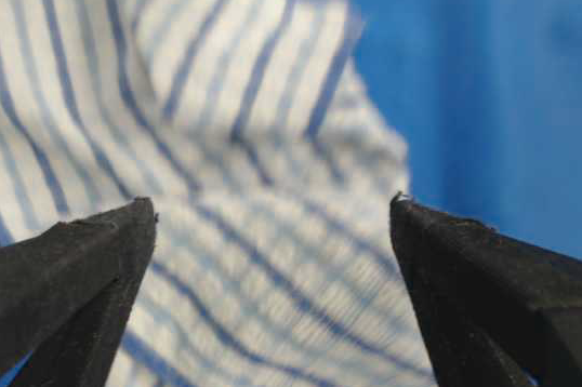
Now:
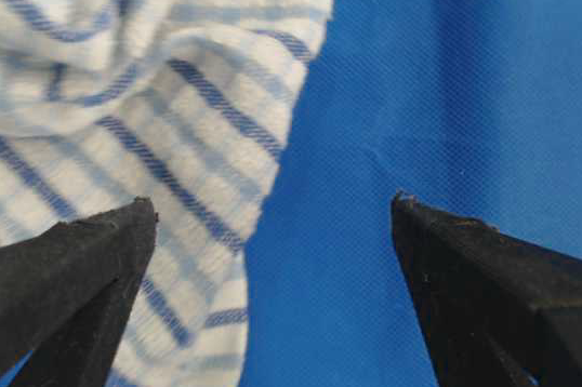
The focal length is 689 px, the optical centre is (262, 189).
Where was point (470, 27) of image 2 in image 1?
hidden
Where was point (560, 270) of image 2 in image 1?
on the gripper
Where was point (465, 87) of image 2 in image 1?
hidden
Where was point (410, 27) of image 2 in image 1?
hidden
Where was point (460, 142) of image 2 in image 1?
out of view
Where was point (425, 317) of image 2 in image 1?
on the gripper
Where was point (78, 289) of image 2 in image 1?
on the gripper
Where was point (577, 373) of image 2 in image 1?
on the gripper
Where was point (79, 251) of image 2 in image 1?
on the gripper
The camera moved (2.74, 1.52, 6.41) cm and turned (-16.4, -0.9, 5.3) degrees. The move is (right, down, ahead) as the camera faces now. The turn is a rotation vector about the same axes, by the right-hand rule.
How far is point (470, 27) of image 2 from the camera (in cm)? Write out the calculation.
Match in image 1: hidden, so can't triangulate
Depth ~ 21.7 cm
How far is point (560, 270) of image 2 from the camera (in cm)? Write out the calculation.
Match in image 1: it moves with the camera, so can't triangulate
Depth ~ 10.7 cm
